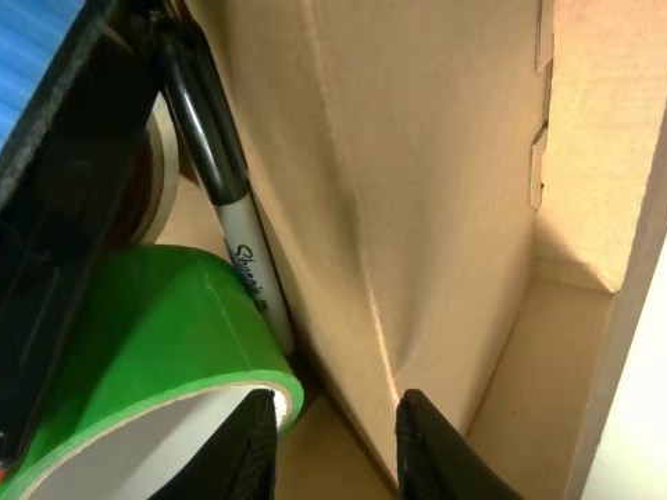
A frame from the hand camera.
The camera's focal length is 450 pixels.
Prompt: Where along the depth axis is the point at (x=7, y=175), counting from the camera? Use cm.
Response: 7.0 centimetres

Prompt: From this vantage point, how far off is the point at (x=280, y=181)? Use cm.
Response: 10.6 centimetres

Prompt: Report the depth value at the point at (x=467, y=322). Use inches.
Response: 5.7 inches

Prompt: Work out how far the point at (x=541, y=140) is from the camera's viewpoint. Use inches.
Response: 7.0 inches

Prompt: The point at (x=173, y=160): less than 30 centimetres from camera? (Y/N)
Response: Y

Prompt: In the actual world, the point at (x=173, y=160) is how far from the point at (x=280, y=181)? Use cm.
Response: 4.6 centimetres

